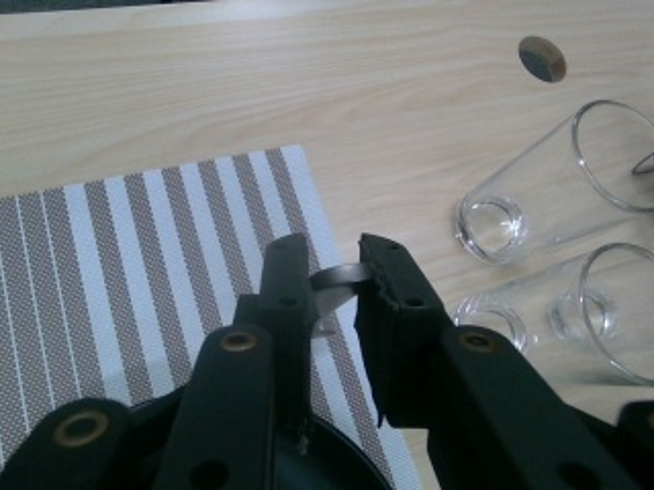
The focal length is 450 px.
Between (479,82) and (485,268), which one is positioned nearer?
(485,268)

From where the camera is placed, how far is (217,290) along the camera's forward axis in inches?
10.06

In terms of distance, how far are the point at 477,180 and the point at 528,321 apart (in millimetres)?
146

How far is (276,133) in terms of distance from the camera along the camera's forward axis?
301mm

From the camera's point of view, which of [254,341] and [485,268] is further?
[485,268]

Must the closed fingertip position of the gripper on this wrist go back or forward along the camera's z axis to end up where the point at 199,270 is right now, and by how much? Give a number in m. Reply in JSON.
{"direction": "forward", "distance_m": 0.142}

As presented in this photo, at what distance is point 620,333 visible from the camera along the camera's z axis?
0.791 feet

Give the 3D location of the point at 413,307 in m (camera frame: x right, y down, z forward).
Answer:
(0.015, 0.011, 0.081)

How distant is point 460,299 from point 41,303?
0.836 feet

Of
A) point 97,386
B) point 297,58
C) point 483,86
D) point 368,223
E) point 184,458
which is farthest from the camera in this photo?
point 483,86

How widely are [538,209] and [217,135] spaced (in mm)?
197

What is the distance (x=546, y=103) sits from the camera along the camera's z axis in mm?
390

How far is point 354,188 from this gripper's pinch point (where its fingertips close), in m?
0.20

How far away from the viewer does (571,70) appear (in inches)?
16.27

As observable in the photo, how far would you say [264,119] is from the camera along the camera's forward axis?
0.987 feet

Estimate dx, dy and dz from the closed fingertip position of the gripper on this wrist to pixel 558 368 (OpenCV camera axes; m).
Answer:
(0.108, 0.051, 0.102)

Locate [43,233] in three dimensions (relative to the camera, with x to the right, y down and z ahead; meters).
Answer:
(-0.159, -0.006, 0.235)

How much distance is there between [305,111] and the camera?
0.31m

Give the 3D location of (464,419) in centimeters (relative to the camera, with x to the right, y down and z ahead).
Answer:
(1.9, 2.5, 6.4)

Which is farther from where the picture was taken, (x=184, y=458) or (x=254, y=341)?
(x=254, y=341)

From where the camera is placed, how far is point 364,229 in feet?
0.98

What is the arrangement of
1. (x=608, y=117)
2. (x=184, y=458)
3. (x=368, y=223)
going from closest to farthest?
(x=184, y=458), (x=608, y=117), (x=368, y=223)

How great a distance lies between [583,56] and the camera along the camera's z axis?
0.42 metres

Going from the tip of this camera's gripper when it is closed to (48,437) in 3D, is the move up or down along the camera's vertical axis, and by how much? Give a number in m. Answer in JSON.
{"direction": "down", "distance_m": 0.017}

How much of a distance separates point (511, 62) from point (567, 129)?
19.8cm

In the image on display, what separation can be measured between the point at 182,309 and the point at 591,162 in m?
0.25

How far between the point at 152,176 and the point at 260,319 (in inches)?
8.48
